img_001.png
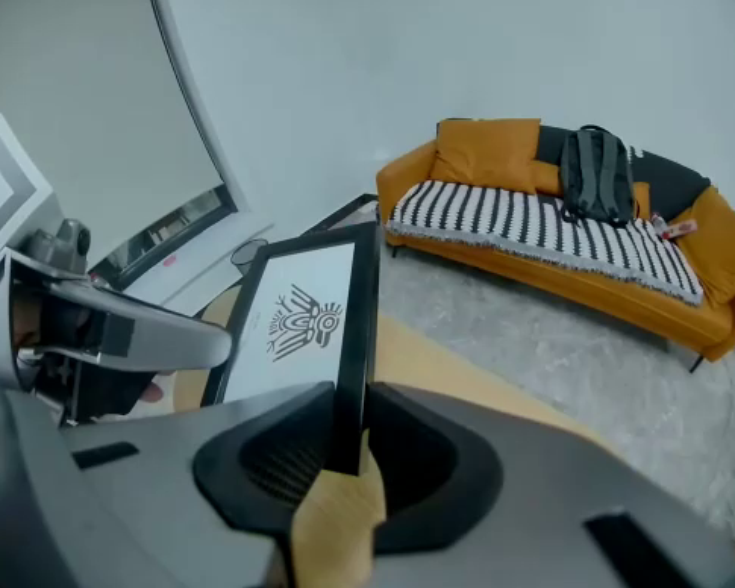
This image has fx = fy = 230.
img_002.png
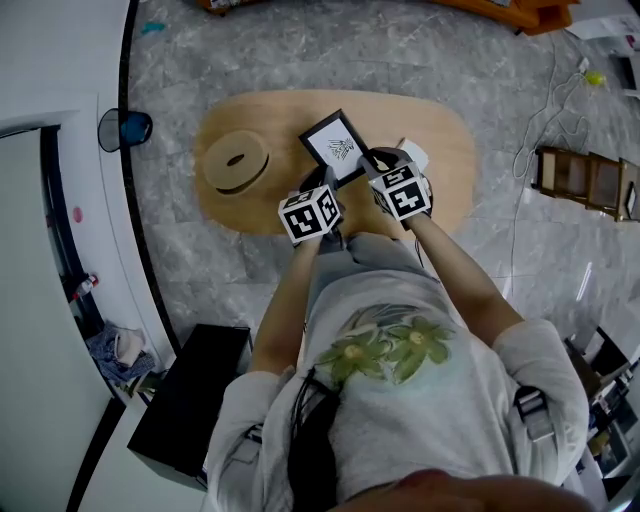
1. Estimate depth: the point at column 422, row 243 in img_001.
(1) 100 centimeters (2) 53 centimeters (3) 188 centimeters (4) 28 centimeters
(1) 100 centimeters
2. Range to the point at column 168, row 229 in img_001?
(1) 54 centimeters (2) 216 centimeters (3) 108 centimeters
(3) 108 centimeters
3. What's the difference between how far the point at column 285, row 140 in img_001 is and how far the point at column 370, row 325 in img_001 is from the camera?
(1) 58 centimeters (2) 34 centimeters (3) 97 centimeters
(3) 97 centimeters
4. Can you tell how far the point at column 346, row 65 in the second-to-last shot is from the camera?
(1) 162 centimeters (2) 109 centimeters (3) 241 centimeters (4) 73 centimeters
(2) 109 centimeters
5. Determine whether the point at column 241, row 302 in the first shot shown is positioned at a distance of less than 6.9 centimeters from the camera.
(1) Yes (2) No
(2) No
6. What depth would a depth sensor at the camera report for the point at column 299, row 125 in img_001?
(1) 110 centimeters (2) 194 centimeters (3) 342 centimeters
(1) 110 centimeters
